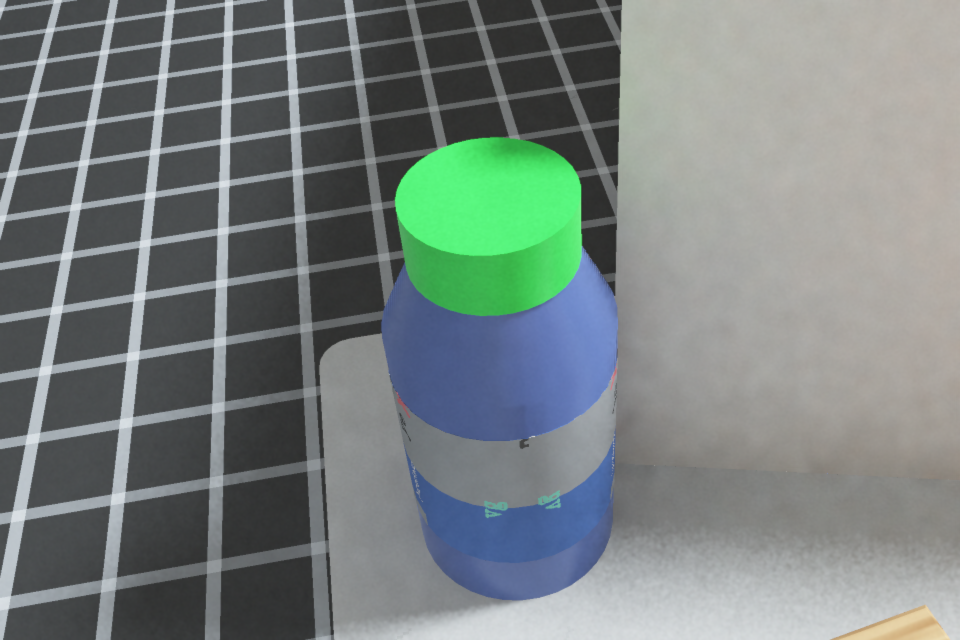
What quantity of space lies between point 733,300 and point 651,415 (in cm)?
3.9

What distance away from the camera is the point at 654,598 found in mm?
217

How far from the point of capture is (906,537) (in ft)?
0.73

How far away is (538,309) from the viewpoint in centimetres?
16.9

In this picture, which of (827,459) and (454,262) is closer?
(454,262)

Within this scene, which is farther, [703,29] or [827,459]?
[827,459]

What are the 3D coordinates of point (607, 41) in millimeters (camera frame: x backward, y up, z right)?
(-371, 99, 45)

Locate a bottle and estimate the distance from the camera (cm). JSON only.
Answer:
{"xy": [503, 368], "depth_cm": 17.1}

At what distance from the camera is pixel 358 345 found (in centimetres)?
27.4

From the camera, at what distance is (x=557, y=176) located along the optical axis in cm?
17.0

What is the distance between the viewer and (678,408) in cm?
22.5

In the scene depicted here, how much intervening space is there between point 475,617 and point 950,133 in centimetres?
12.9

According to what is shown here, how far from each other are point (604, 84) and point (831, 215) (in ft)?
0.60

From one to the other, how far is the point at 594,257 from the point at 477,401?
0.13m

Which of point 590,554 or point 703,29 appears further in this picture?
point 590,554

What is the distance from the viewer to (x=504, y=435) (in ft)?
0.59

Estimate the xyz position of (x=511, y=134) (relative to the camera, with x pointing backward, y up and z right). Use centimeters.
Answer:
(-33.7, 6.0, 1.0)

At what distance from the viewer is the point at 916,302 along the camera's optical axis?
0.640 ft
